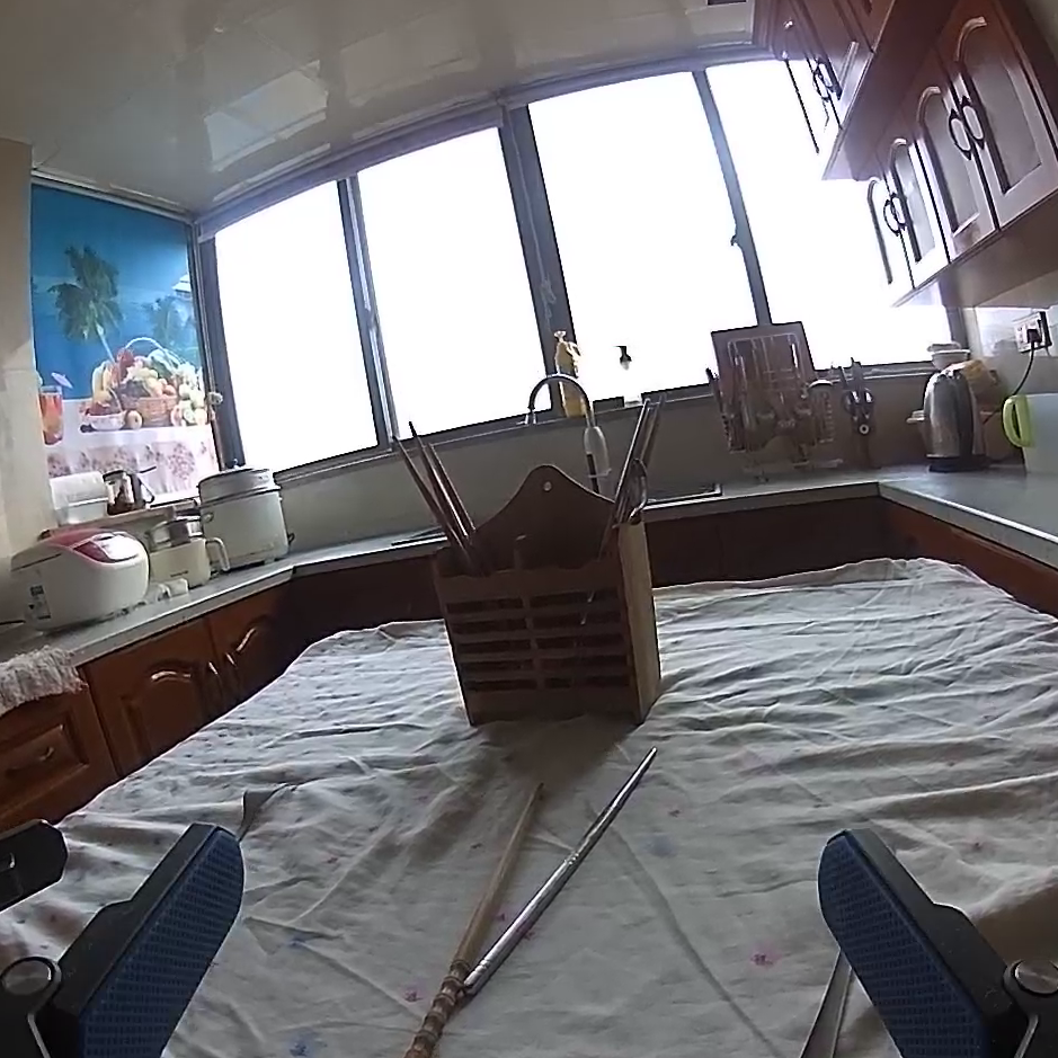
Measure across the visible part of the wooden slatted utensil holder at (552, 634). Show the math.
Real size ≈ 15.8 cm
Opposite edges: (440, 608), (651, 587)
Size in pixels = √((651 − 440)² + (608 − 587)²) = 212 px
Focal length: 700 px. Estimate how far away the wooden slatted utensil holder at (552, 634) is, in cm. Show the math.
Depth = focal length × real size / size in pixels = 700 × 15.8 / 212 = 52.2 cm
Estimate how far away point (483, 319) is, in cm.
219.5
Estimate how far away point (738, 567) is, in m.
1.45
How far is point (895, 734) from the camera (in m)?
0.37
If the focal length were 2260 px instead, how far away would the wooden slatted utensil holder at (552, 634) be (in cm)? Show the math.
Depth = focal length × real size / size in pixels = 2260 × 15.8 / 212 = 168.4 cm
